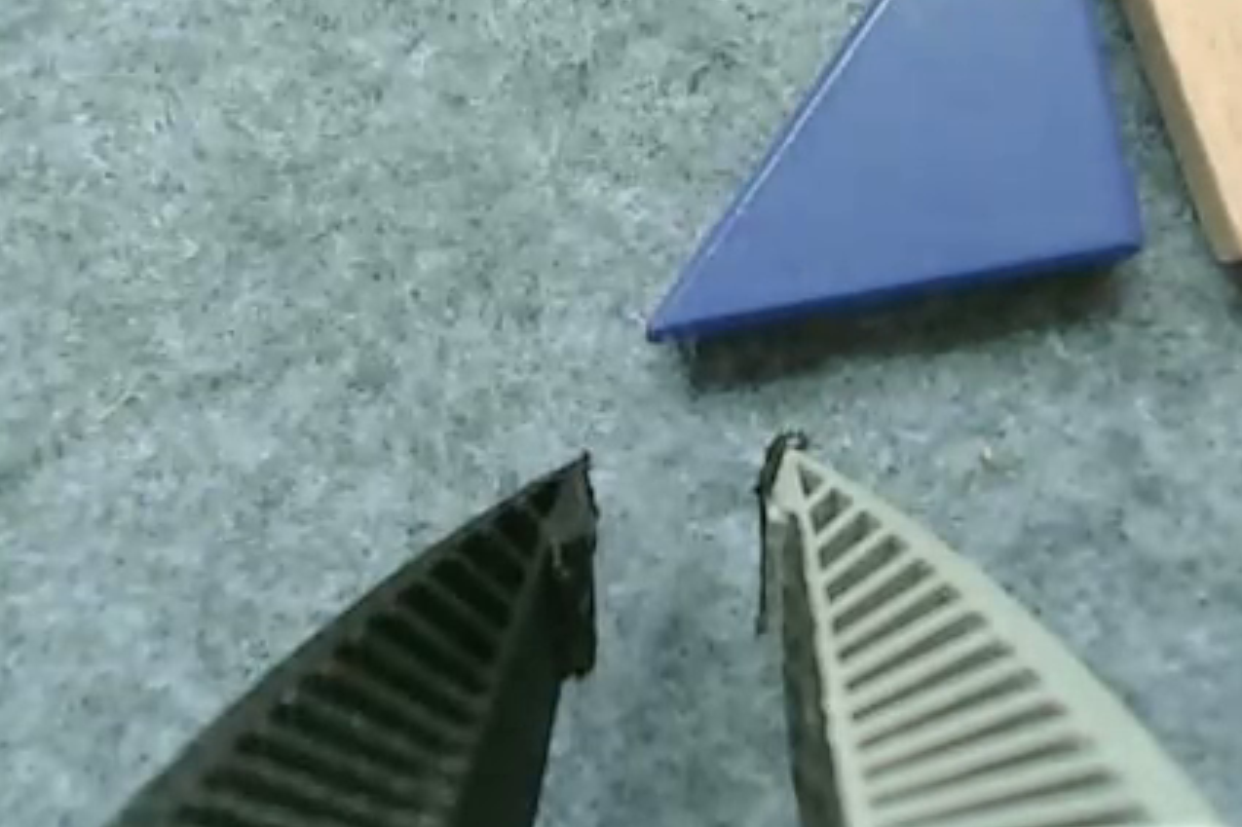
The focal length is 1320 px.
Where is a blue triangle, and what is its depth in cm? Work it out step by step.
Position in the image: (948, 159)
Edge pixels: (836, 53), (1122, 255)
Apparent size = √((1122 − 836)² + (255 − 53)²) = 350 px
Actual size ≈ 3.3 cm
Distance from the camera = focal length × actual size / apparent size = 1320 × 3.3 / 350 = 12.4 cm
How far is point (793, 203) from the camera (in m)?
0.13
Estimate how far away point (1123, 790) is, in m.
0.08
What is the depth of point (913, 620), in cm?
9.5
